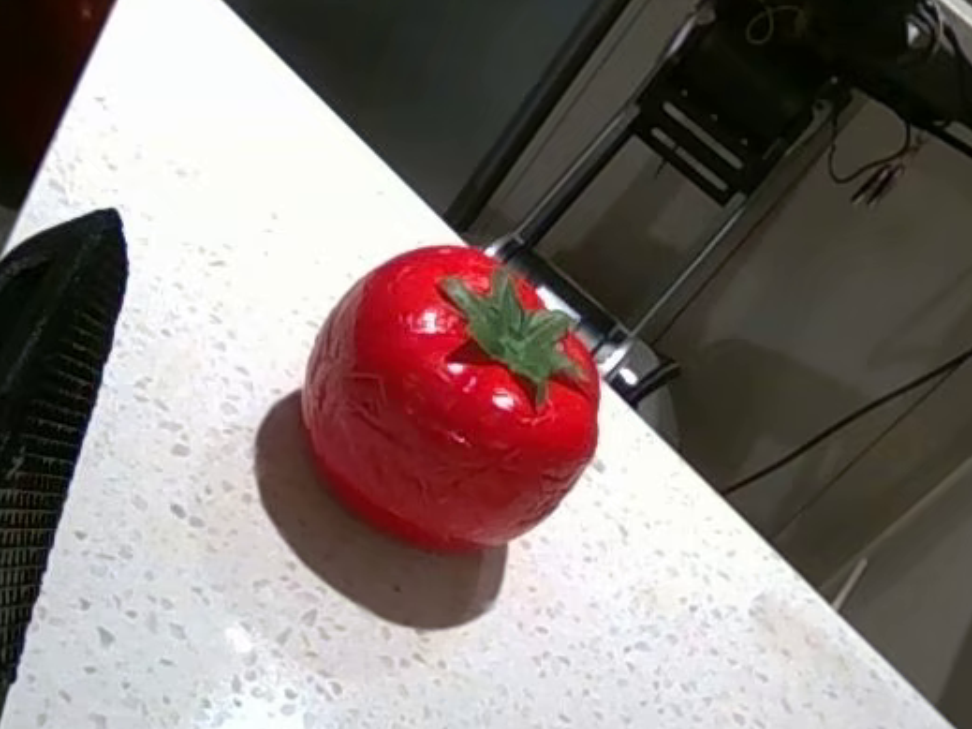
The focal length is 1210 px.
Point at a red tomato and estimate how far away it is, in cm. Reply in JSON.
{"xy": [450, 398], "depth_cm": 28.3}
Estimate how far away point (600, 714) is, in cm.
31.3
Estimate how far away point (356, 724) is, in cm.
27.4
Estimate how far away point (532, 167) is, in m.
1.587
